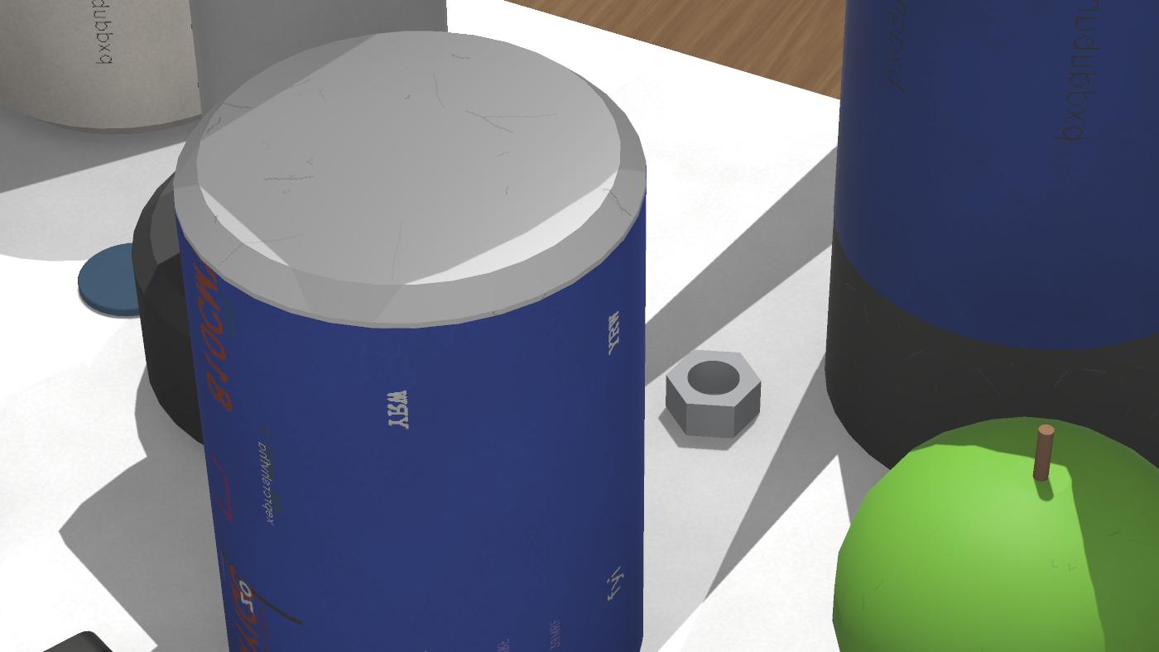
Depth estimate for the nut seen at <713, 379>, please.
57.6 cm.
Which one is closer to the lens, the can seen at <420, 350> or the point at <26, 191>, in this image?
The can seen at <420, 350>.
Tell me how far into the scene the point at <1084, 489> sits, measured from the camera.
47.1 cm.
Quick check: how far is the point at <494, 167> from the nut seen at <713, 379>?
13.4 cm.
